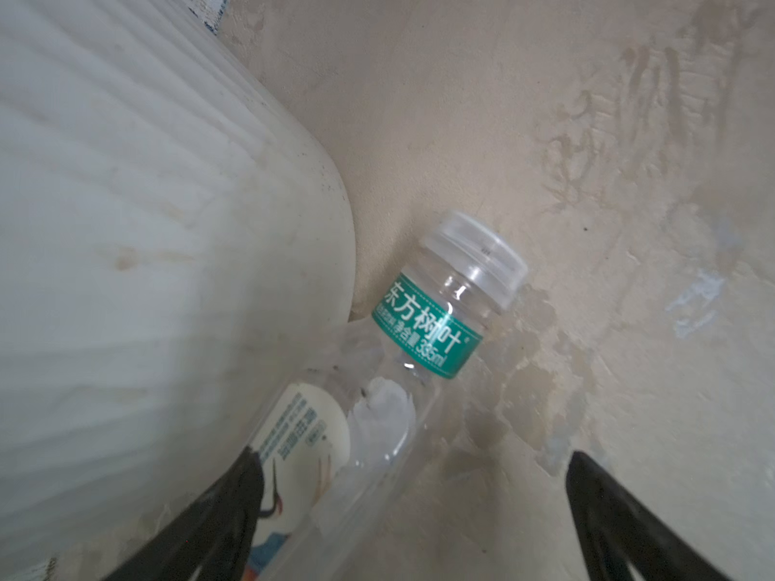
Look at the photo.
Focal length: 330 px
In the direction the gripper is pointing, how far off is the white ribbed bin at (x=162, y=235)? Use a full sentence.
Only counting the approach direction, the white ribbed bin at (x=162, y=235) is forward of the fingertip plane by 0.8 centimeters.
The bottle at (x=346, y=436) sits on which side of the fingers, left or right? Use a full sentence.
To reach the bottle at (x=346, y=436), the hand has to go left.
What's the horizontal offset of the white ribbed bin at (x=162, y=235) from the tool tip in this view? Use a full sentence.
Measured left/right from the fingertips, the white ribbed bin at (x=162, y=235) sits 5.5 centimeters left.
quick one: wrist camera frame, up or down for the fingers to point at the white ribbed bin at (x=162, y=235)
Use a full sentence.
In image space, the end effector points at the white ribbed bin at (x=162, y=235) after moving up.
I need the approach-axis distance from the fingertips to the bottle at (x=346, y=436). Use a full sentence.
Only counting the approach direction, the bottle at (x=346, y=436) is forward of the fingertip plane by 0.8 centimeters.
